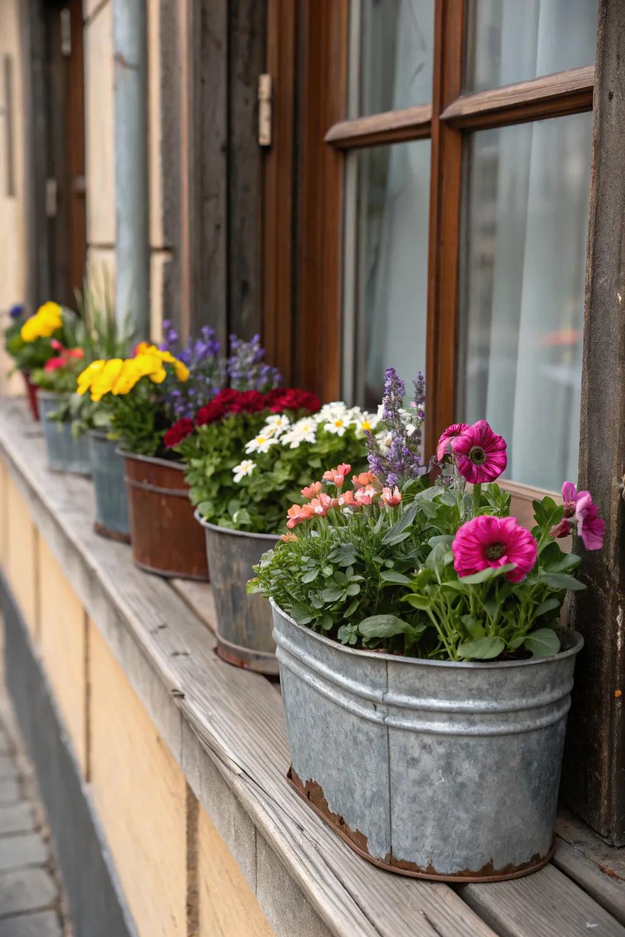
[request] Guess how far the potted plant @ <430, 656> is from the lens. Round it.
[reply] That's 1.53 m.
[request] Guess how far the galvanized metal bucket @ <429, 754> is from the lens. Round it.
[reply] That's 1.49 m.
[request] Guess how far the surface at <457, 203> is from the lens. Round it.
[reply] That's 1.97 m.
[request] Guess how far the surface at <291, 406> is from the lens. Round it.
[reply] That's 2.09 m.
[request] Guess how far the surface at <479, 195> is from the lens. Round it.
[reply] That's 1.95 m.
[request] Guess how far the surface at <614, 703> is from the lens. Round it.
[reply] That's 1.55 m.
